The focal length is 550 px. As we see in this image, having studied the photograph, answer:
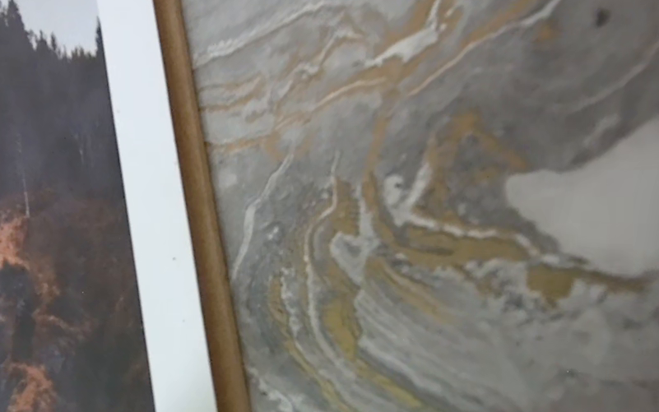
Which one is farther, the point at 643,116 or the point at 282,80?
the point at 282,80

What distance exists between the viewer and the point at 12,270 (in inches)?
5.12

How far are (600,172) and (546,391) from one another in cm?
2.9

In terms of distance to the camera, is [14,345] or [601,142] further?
[14,345]

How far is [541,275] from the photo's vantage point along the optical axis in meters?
0.089

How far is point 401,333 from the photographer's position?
9.4 centimetres

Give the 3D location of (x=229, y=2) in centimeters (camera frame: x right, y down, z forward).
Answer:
(-2.1, -3.8, 11.7)

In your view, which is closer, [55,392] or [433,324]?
[433,324]

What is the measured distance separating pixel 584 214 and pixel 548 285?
1.0 centimetres

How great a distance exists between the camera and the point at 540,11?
9.5 centimetres

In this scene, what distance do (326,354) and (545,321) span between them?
0.109 ft

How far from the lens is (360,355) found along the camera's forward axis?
96mm

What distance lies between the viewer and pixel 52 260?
124 mm

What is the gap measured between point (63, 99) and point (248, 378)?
80 mm

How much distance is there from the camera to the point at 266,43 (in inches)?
4.43

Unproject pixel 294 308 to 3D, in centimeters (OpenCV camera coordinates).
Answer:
(-0.7, 1.8, 10.2)

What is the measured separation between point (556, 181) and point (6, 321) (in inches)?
4.95

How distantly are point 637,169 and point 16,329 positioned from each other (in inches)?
5.10

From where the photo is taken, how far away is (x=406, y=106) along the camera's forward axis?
0.100 metres

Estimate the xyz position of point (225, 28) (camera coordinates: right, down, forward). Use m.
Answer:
(-0.022, -0.034, 0.117)

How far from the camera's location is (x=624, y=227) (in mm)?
86
